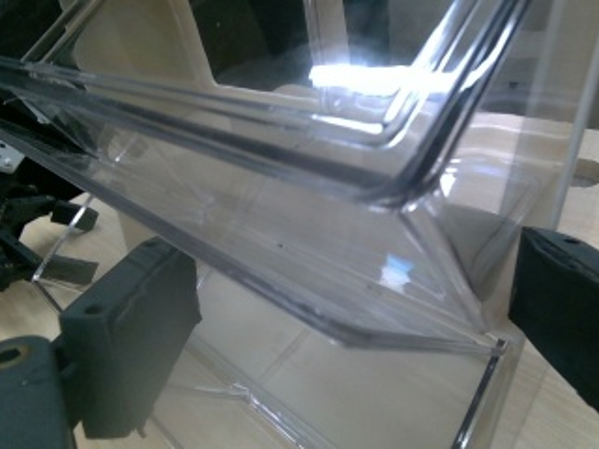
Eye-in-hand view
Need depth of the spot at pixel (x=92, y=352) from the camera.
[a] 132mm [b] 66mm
[b]
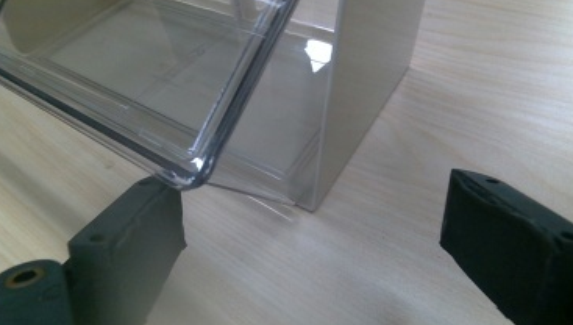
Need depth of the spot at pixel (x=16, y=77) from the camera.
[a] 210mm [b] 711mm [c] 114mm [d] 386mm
[c]
